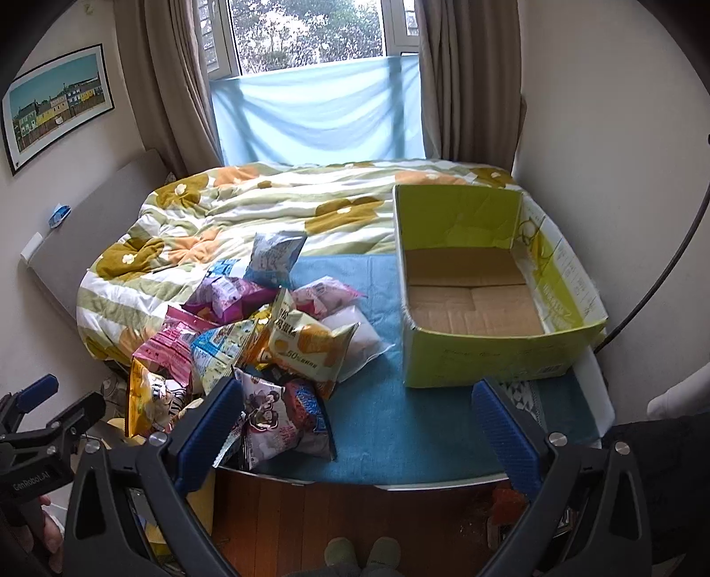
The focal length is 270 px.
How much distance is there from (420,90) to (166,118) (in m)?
1.426

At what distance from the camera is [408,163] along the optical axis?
1175 mm

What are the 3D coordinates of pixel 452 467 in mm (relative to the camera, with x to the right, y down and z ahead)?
(108, 182, 251)

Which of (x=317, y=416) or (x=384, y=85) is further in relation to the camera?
(x=384, y=85)

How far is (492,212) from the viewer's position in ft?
1.381

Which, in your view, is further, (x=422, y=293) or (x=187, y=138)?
(x=187, y=138)

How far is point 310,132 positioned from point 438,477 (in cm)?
162.4

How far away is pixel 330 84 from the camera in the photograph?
1110 mm

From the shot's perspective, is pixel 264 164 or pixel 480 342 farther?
pixel 264 164

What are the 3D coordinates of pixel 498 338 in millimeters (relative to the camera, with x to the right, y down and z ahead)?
(125, 30, 215)

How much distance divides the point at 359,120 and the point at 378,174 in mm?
538

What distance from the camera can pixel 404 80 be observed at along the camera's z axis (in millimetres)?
1078

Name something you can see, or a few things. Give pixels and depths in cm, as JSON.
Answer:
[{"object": "empty green cardboard box", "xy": [484, 311], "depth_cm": 38.0}]

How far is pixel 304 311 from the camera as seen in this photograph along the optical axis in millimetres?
382

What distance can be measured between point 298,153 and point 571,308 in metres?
1.569

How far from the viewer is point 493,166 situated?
122.9 cm

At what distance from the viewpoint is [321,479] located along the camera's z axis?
25.9cm

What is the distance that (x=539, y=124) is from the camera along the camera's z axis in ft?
2.765
